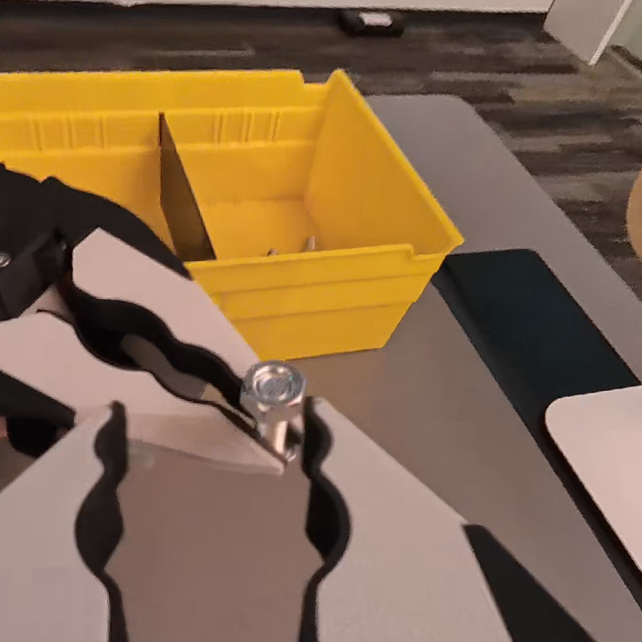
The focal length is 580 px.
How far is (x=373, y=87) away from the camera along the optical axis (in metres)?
2.646

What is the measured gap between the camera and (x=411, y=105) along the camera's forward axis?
0.751m

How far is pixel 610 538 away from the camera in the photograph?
38.0 cm

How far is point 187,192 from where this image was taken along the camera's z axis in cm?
41.9

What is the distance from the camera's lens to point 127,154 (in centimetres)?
47.4

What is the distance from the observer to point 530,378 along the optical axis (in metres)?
0.470

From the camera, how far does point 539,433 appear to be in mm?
431

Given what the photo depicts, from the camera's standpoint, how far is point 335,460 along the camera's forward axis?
108 millimetres

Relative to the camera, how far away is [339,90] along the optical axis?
1.673 ft
